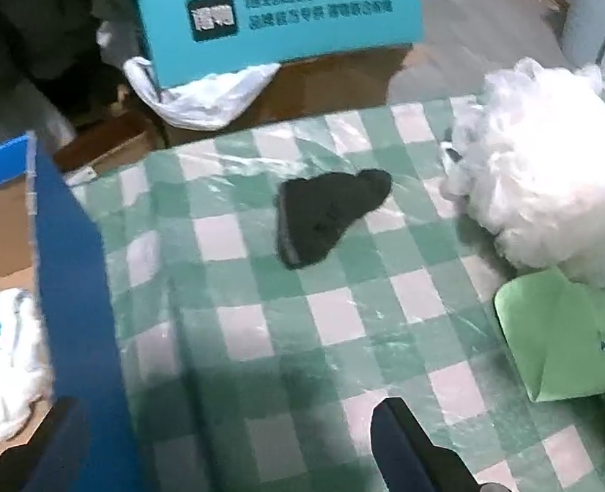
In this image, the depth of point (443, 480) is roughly 8 centimeters.
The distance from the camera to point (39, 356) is 22 centimeters.
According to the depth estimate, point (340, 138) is 34 centimeters from the camera.
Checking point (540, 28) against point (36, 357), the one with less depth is point (36, 357).
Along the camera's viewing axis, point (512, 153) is 26 centimeters out.
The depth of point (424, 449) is 9 centimeters.
